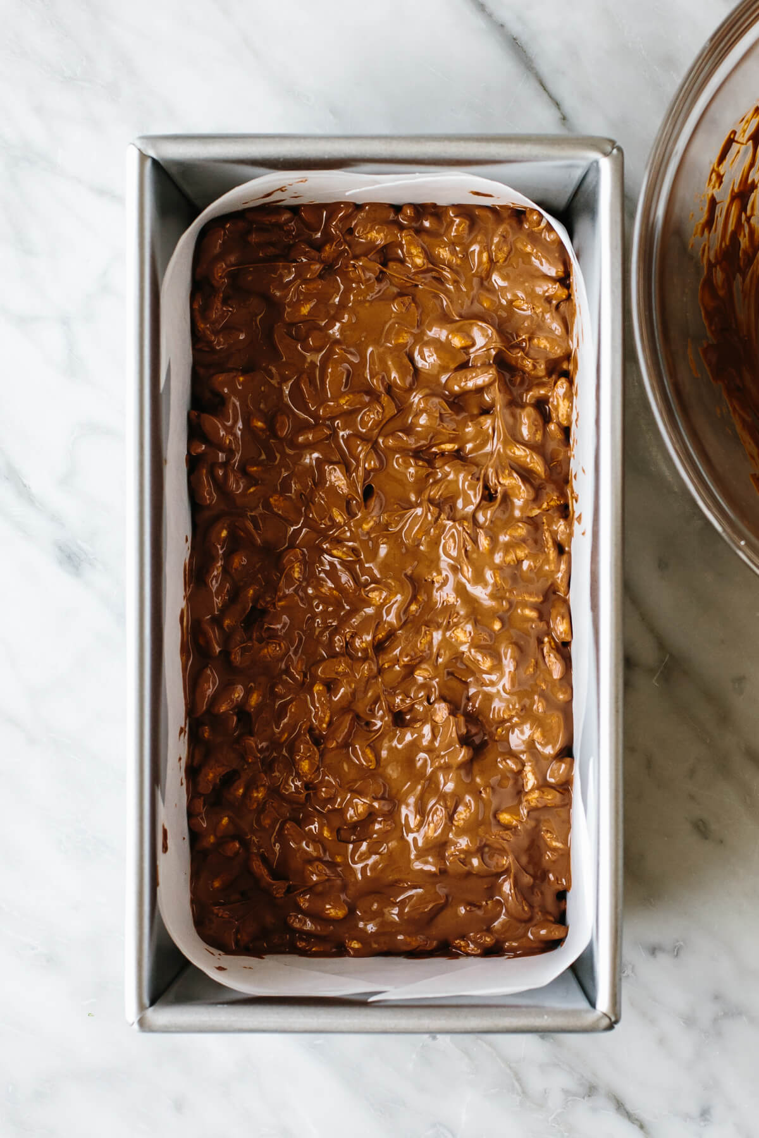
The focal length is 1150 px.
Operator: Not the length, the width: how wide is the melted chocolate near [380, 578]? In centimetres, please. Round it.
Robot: ~11 centimetres.
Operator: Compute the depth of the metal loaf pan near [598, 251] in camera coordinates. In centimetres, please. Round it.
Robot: ~30 centimetres.
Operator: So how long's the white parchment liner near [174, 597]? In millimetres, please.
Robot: ~226 millimetres.
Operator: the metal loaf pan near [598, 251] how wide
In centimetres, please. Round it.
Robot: ~13 centimetres.
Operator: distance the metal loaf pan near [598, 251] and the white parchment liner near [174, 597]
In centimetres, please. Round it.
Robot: ~15 centimetres.
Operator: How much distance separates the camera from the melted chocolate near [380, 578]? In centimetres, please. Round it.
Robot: ~33 centimetres.
